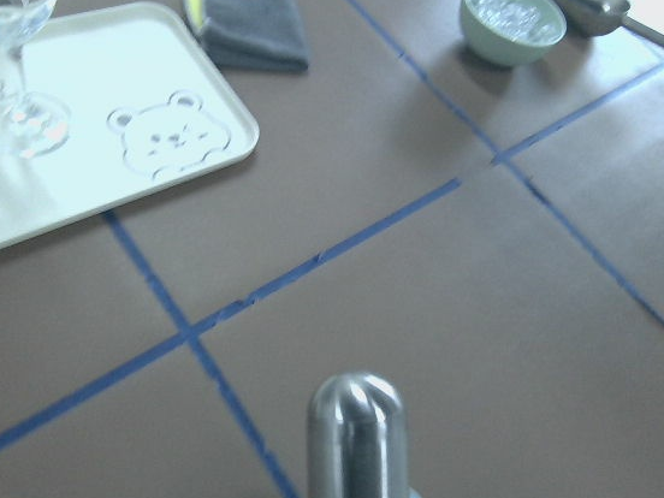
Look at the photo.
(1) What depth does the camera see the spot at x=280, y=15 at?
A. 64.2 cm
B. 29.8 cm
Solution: A
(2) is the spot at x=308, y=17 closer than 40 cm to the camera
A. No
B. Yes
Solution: A
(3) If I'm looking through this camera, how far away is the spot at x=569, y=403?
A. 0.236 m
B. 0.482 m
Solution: B
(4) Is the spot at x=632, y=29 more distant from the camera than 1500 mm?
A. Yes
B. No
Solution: B
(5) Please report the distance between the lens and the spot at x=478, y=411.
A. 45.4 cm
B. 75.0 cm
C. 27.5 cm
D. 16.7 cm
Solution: A
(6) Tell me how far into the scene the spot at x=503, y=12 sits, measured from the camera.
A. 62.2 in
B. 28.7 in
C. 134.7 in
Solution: B
